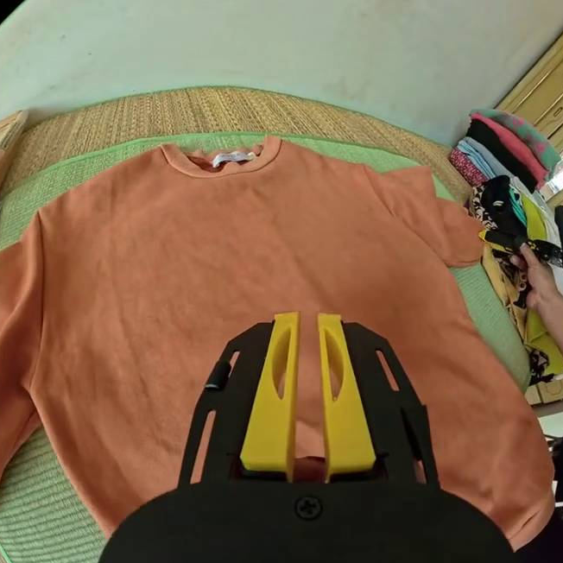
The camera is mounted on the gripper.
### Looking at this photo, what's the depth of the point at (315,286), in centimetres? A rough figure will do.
29

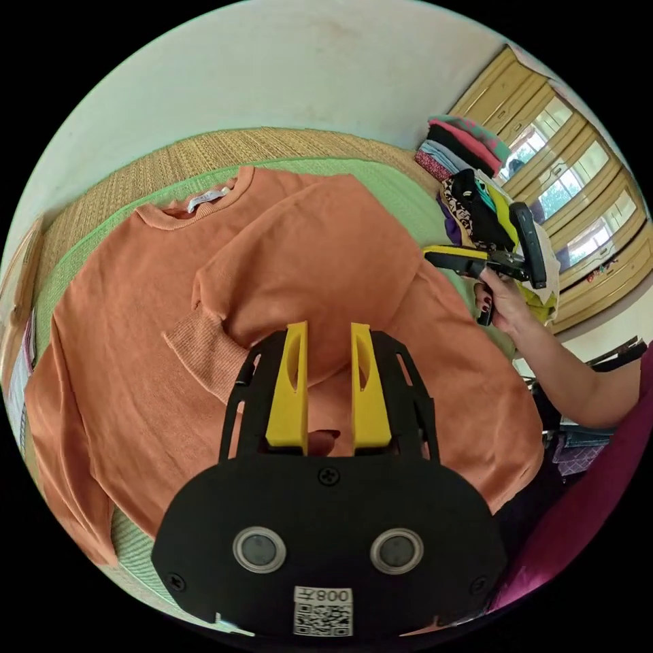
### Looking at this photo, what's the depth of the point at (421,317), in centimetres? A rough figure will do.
26

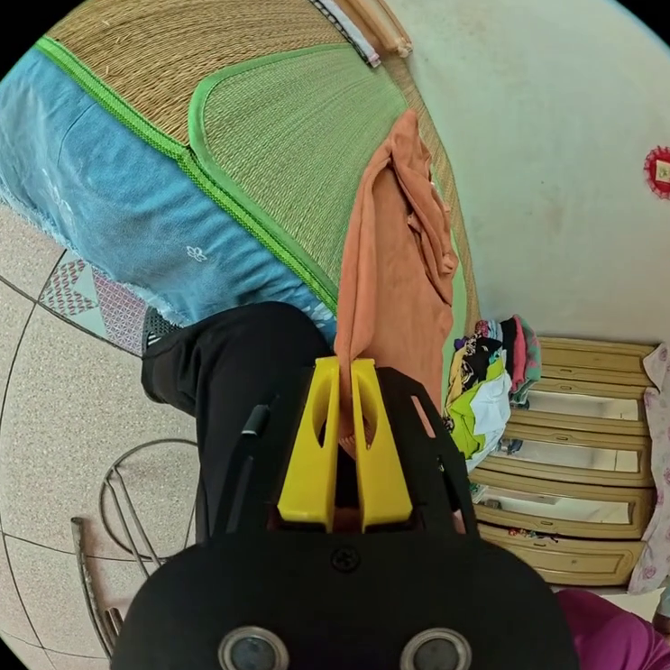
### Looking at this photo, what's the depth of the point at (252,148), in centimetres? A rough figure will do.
22

